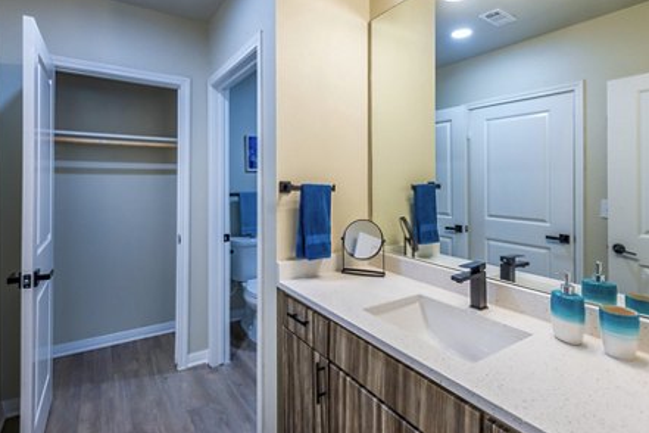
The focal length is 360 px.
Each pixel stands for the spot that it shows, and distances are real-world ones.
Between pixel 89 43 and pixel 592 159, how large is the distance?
105 inches

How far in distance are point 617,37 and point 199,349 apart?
2812mm

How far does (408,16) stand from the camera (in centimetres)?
175

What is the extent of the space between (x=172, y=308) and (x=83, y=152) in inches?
56.7

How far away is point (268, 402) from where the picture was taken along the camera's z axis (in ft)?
5.93

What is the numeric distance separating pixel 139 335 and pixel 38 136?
1943 millimetres

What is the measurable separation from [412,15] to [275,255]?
4.43 ft

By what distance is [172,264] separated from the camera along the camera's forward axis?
3.15 meters

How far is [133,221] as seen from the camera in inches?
117

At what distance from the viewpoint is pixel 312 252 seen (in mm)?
1679

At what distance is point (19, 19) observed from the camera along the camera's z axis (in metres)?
1.96

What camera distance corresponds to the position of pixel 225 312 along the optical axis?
8.63 feet

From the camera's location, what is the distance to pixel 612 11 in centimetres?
111

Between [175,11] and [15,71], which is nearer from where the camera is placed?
[15,71]

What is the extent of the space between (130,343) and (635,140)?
336 centimetres

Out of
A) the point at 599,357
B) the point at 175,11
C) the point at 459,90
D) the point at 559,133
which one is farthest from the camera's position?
the point at 175,11

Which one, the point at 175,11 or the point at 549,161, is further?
the point at 175,11

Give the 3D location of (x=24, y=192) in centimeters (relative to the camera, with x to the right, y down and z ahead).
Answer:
(-124, -11, 152)

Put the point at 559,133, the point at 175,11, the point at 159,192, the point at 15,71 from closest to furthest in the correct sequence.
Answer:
the point at 559,133 < the point at 15,71 < the point at 175,11 < the point at 159,192

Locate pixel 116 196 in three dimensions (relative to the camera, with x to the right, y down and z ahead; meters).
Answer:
(-1.64, -0.17, 2.90)

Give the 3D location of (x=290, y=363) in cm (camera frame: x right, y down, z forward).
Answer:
(-14, 61, 160)

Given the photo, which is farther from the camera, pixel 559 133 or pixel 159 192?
pixel 159 192

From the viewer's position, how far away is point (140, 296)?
3070 mm
